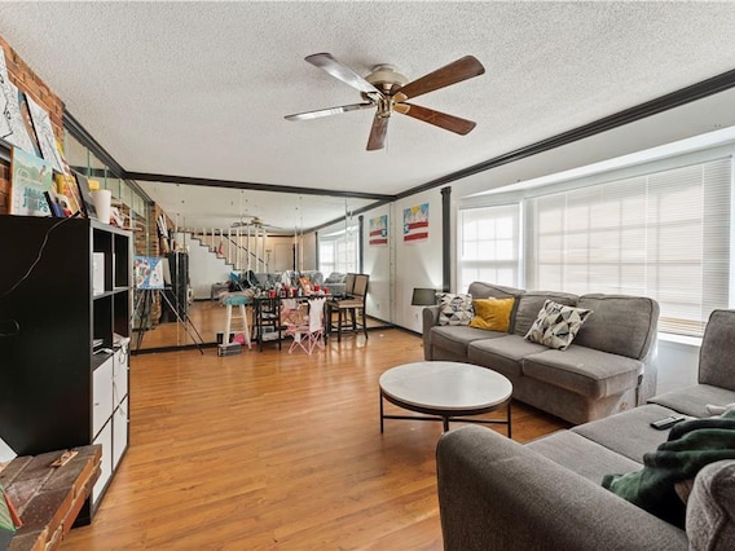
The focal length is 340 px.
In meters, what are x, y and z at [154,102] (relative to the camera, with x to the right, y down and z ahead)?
(-1.59, -1.29, 2.61)

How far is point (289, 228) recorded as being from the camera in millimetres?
6310

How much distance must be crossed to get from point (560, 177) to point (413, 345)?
114 inches

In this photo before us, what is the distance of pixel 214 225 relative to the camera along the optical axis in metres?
5.78

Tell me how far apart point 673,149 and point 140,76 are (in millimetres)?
3919

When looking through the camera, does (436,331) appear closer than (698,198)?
No

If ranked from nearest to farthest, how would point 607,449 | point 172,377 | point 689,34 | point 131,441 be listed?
point 607,449 → point 689,34 → point 131,441 → point 172,377

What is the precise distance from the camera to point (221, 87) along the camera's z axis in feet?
7.74

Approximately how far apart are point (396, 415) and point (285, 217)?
14.8 feet

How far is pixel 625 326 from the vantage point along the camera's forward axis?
2573 mm

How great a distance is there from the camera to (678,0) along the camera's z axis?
1.55 m

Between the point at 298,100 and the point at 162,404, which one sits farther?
the point at 162,404

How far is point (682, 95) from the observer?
7.79 feet

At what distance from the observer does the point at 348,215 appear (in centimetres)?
641

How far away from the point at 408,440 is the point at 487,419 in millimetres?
704

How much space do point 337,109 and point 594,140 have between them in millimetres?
2421

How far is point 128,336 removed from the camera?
2.48 metres

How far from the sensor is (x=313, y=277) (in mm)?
6270

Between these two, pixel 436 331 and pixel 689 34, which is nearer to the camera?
pixel 689 34

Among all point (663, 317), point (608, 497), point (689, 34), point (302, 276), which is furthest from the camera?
point (302, 276)

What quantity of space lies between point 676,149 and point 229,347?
514 centimetres

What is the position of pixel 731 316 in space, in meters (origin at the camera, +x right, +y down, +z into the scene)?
(2.20, 0.25, 1.97)

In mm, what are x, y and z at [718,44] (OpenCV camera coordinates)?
(2010, -1320, 1871)
